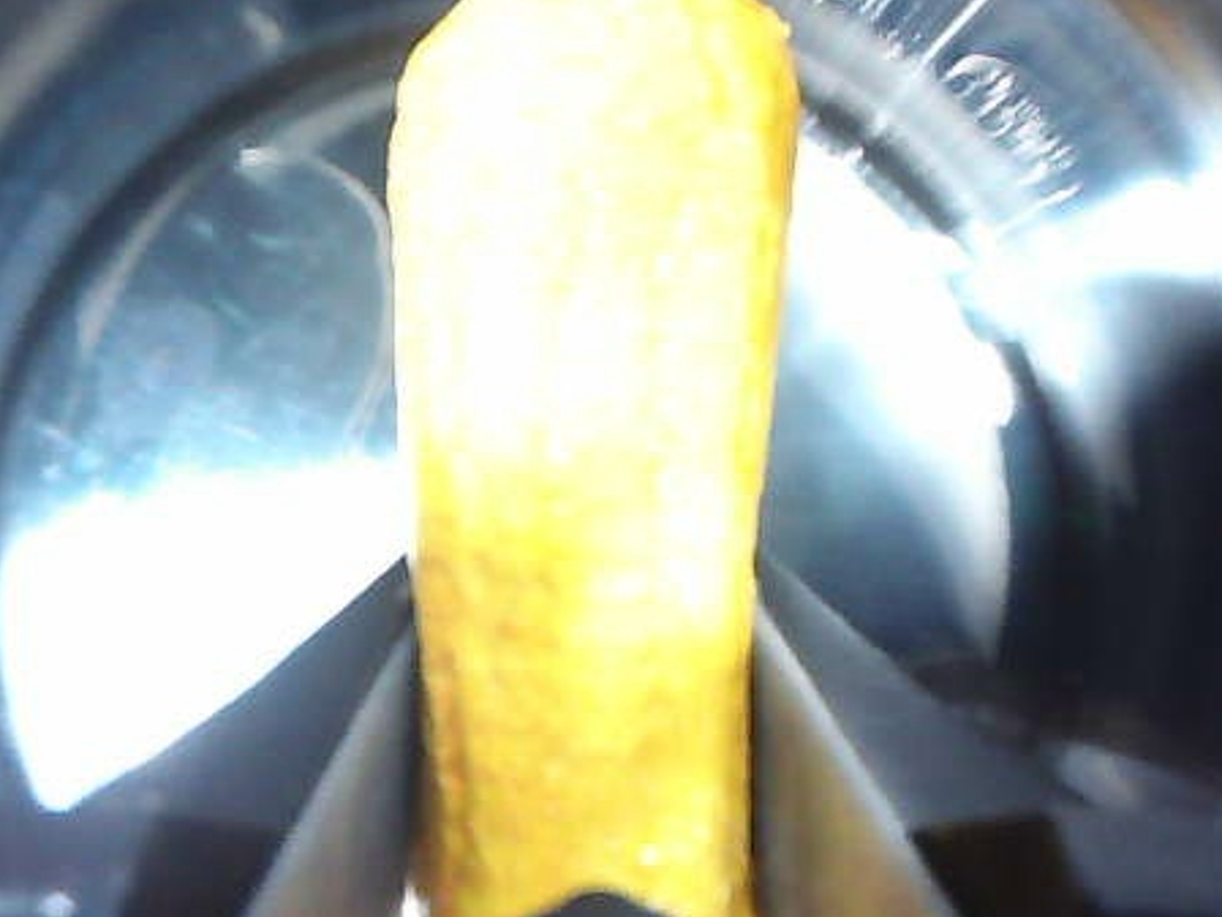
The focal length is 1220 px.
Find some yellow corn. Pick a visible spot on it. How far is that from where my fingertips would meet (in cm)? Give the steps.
Where the fingertips would meet: pixel (581, 576), depth ≈ 13.4 cm
Yellow corn: pixel (594, 395), depth ≈ 9.6 cm
Ahead = object depth − fingertip depth = 9.6 − 13.4 = -3.8 cm
Right of the fingertips ≈ 0.1 cm
Down from the fingertips ≈ -2.1 cm
Straight-line distance = √(ahead² + right² + down²) = √((-3.8)² + 0.1² + (-2.1)²) = 4.3 cm
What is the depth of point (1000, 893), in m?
0.07
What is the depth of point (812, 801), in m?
0.09
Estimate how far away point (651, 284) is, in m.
0.10
